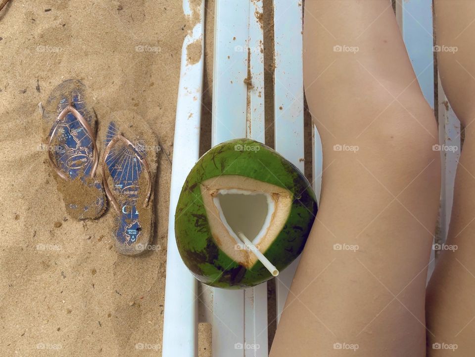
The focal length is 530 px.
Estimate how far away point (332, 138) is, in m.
0.646
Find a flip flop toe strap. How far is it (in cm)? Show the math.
Position in the image: (140, 159)
Endpoints: (119, 133), (120, 211)
Span in pixels = √((120 - 119)² + (211 - 133)²) = 78 px
True span ≈ 13.6 cm
Depth = focal length · true span / span in pixels = 530 · 13.6 / 78 = 92.4 cm
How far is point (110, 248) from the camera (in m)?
0.910
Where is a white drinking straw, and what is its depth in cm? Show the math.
Position in the image: (258, 254)
Endpoints: (237, 232), (277, 274)
Span in pixels = √((277 - 237)² + (274 - 232)²) = 58 px
True span ≈ 6.9 cm
Depth = focal length · true span / span in pixels = 530 · 6.9 / 58 = 63.1 cm
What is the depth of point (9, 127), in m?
0.947
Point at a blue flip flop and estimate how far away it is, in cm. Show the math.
Position in the image: (130, 180)
Endpoints: (126, 111), (134, 254)
Span in pixels = √((134 - 126)² + (254 - 111)²) = 143 px
True span ≈ 24.7 cm
Depth = focal length · true span / span in pixels = 530 · 24.7 / 143 = 91.5 cm
